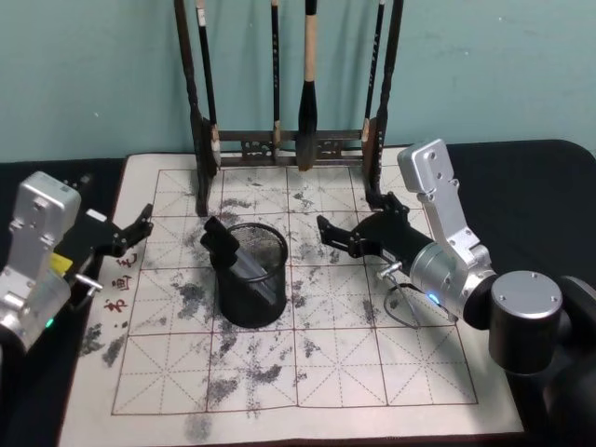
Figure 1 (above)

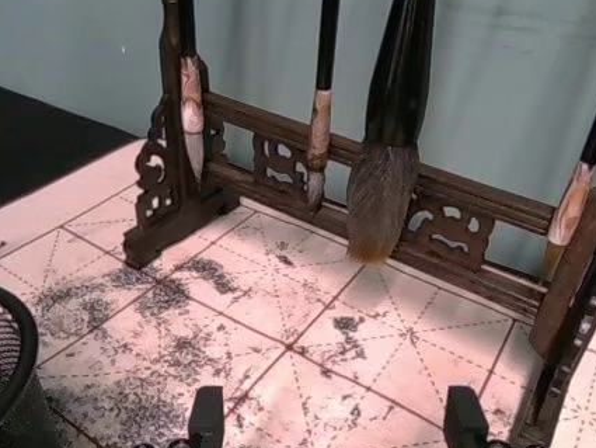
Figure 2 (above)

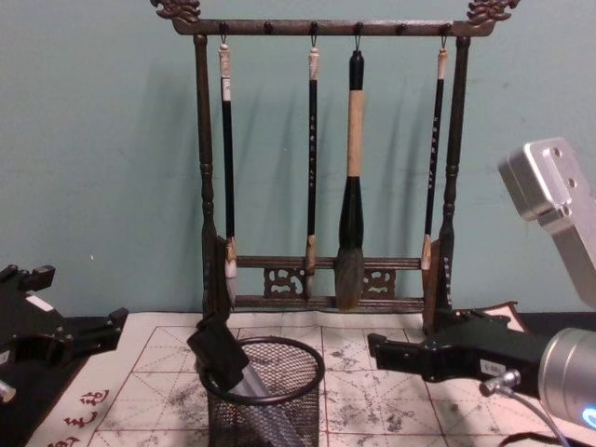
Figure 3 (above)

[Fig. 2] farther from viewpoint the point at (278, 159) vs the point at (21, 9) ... the point at (21, 9)
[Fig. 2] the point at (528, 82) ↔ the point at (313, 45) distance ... 15 cm
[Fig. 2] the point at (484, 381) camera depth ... 29 cm
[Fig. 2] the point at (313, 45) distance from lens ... 39 cm
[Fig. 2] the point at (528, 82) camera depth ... 32 cm
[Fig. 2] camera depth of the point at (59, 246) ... 37 cm
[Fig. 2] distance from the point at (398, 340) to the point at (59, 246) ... 23 cm
